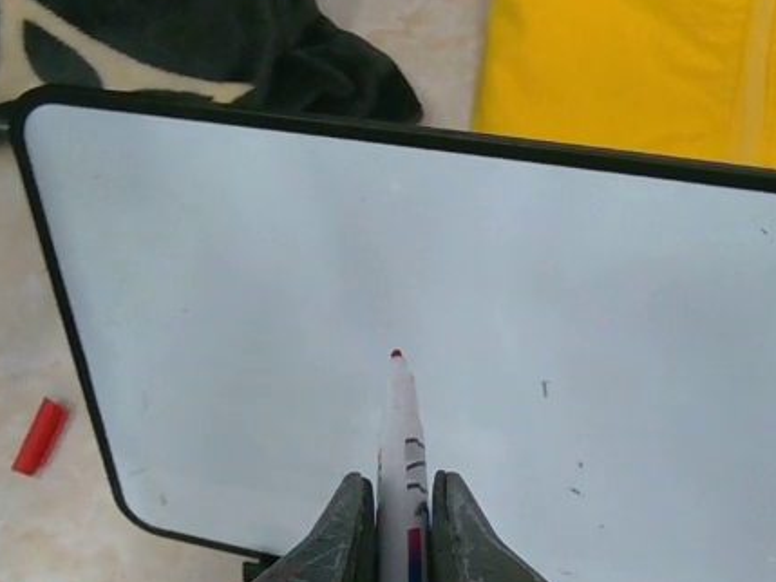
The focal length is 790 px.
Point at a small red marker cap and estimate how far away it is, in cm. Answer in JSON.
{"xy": [49, 422], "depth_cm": 41.4}
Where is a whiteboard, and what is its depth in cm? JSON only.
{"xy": [657, 317], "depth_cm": 24.3}
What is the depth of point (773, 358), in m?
0.241
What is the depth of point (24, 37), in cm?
38.6
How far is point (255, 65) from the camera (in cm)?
44.1
